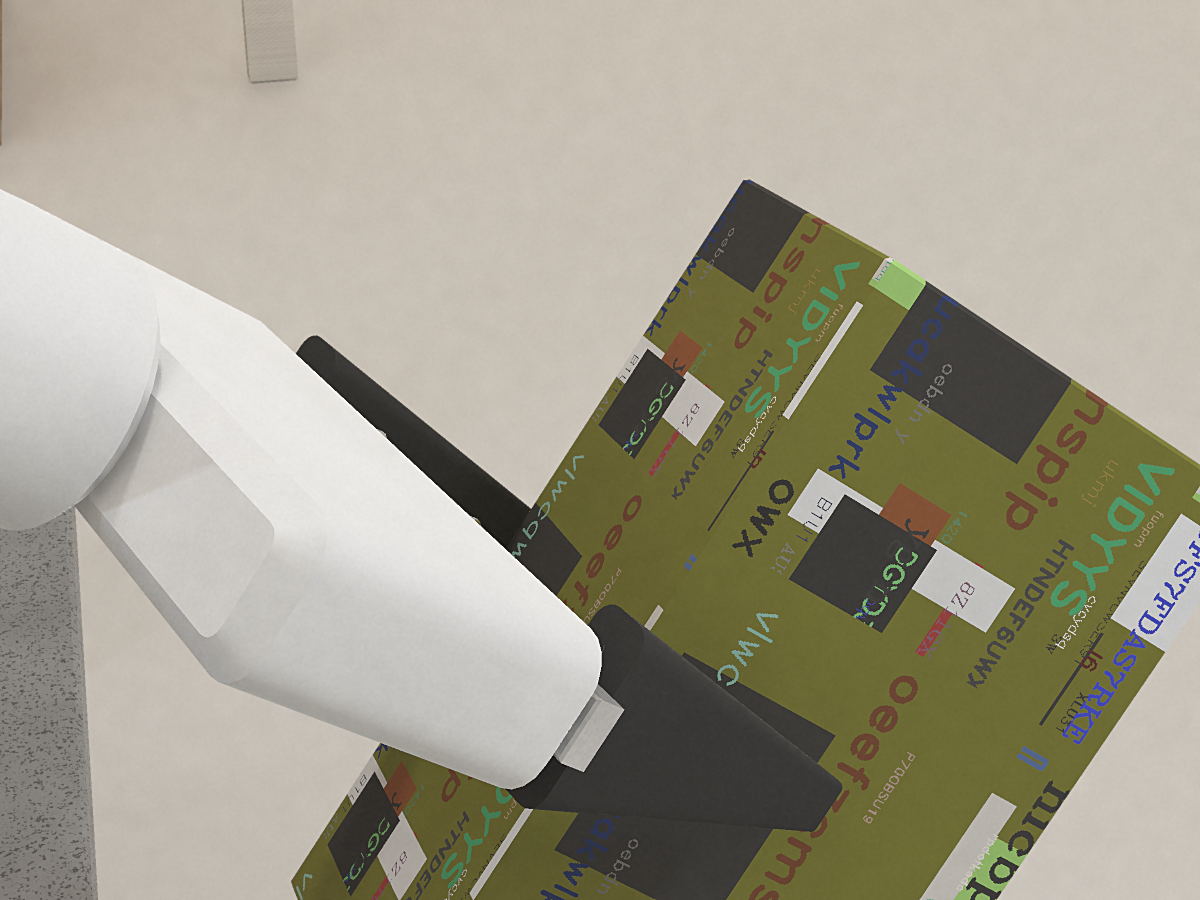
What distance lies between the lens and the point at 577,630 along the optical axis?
0.344 m

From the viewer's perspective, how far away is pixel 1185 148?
10.053ft

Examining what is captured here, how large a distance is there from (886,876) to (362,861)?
0.101 meters

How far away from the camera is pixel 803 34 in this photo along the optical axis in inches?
139.85

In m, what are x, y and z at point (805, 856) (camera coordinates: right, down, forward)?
(0.038, 0.075, 0.435)

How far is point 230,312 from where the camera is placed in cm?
42.5

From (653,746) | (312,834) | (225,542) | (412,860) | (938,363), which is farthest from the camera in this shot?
(312,834)

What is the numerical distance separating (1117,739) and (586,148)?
1.471 meters

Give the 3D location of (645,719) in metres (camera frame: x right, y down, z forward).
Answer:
(0.007, 0.041, 0.364)

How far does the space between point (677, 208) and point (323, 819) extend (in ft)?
4.302

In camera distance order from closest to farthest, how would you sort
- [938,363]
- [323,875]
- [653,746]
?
[653,746] → [938,363] → [323,875]

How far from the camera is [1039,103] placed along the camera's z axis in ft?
10.629

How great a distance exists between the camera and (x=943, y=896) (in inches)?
17.62

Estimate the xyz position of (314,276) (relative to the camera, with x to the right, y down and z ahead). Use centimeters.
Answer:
(-32.5, -19.8, 270.6)

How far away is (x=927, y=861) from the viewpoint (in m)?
0.444

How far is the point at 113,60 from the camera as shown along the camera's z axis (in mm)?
3479

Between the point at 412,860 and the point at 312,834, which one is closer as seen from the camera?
the point at 412,860

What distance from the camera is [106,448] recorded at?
1.102 feet

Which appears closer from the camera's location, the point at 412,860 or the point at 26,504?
the point at 26,504

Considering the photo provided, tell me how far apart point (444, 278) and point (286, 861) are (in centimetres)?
111.1

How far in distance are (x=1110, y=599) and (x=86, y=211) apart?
259.2cm

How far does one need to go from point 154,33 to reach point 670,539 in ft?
10.890

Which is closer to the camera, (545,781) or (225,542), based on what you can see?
(225,542)
